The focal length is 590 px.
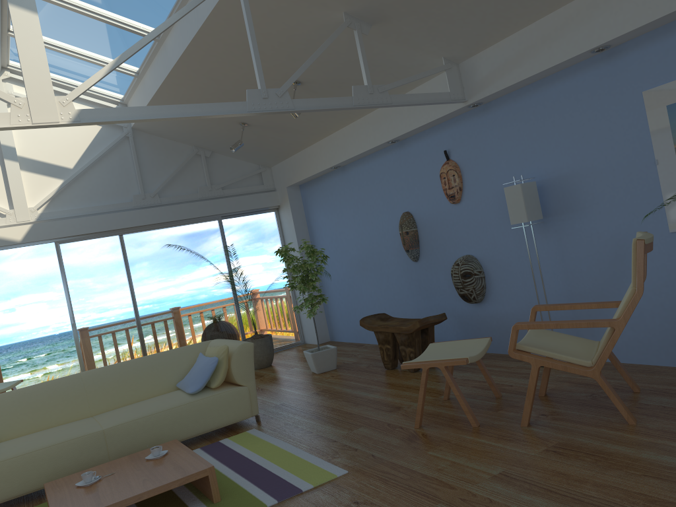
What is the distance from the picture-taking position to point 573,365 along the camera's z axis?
329cm

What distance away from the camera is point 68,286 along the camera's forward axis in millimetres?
6889

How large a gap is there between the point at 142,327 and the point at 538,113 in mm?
5216

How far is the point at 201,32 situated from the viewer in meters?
4.91

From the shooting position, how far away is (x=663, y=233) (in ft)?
12.7

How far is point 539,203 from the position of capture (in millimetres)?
4587

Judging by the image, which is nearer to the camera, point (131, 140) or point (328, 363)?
point (328, 363)

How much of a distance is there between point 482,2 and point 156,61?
3.47 m

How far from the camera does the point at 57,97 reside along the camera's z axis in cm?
333

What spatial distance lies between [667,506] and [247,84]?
4.90 meters

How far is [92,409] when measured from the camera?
4604 mm

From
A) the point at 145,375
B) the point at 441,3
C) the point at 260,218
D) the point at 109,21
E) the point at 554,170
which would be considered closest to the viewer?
the point at 441,3

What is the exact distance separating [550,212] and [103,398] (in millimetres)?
3835

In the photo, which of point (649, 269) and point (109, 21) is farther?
point (109, 21)

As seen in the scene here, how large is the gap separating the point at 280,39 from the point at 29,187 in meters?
3.80

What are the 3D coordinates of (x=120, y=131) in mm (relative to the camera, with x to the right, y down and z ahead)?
(-2740, -1534, 7375)

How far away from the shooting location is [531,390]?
11.1 ft

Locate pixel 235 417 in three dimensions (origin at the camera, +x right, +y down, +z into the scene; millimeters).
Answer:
(-793, 1267, 4521)

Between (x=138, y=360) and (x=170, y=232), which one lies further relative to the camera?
(x=170, y=232)

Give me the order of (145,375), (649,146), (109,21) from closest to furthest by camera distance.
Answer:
1. (649,146)
2. (145,375)
3. (109,21)

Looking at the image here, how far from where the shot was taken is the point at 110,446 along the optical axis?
160 inches

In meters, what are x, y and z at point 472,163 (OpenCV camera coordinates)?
(1.20, -0.81, 5.24)

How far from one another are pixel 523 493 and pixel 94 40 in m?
5.68
